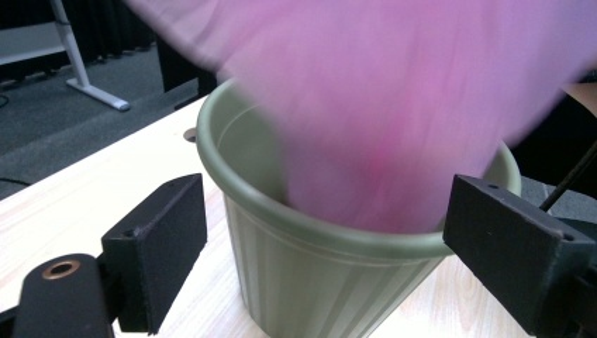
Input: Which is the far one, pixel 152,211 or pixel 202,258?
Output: pixel 202,258
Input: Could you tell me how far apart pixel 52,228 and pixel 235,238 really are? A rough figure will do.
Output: around 11 in
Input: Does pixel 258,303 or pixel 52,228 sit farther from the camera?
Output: pixel 52,228
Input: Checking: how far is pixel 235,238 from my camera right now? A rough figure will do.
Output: around 9 in
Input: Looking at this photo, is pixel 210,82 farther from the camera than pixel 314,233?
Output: yes
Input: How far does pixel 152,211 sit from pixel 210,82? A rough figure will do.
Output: around 72 in
